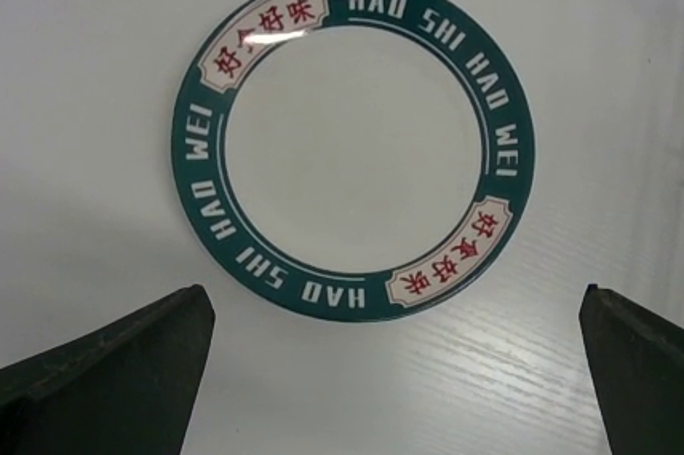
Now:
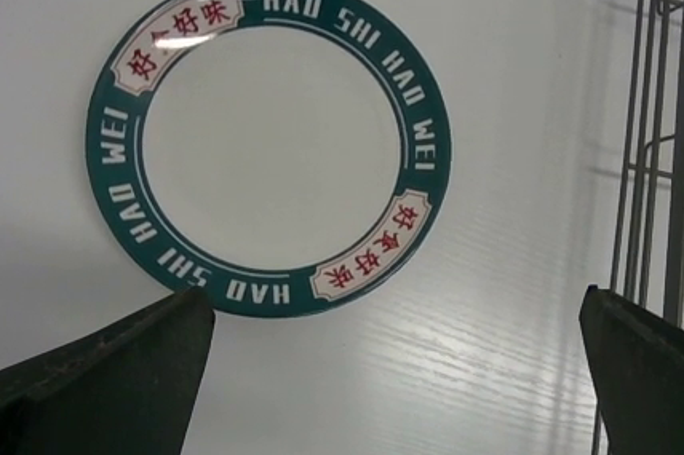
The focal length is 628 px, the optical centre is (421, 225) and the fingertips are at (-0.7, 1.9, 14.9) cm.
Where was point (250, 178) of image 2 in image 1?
[328, 179]
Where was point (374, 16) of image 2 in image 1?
[460, 17]
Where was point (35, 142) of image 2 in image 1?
[124, 137]
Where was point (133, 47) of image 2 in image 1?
[220, 44]
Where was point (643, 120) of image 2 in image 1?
out of view
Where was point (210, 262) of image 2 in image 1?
[287, 262]
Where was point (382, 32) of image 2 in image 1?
[467, 34]
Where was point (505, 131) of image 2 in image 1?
[591, 139]
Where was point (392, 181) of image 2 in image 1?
[472, 186]
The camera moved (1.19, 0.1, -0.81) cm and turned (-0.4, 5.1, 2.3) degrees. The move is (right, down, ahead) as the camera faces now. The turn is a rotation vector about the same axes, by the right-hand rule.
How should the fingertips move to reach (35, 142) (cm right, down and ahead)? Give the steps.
Same point in image 1: (124, 137)
Lens distortion: small, but there's too little parallax to triangulate reliably
Depth ~ 30.3 cm
Right of the camera ~ -18.8 cm
Down from the camera ~ -4.0 cm
From the fingertips = (right, down, depth) - fingertips = (-18.8, -4.0, 30.3) - (-0.7, 1.9, 14.9) = (-18.1, -5.9, 15.4) cm
Between the fingers? no
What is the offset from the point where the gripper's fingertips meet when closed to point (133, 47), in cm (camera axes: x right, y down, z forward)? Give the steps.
Same point in image 1: (220, 44)
Lens distortion: small, but there's too little parallax to triangulate reliably
Depth ~ 31.2 cm
Right of the camera ~ -14.4 cm
Down from the camera ~ -9.0 cm
From the fingertips = (right, down, depth) - fingertips = (-14.4, -9.0, 31.2) - (-0.7, 1.9, 14.9) = (-13.7, -10.9, 16.3) cm
Between the fingers? no
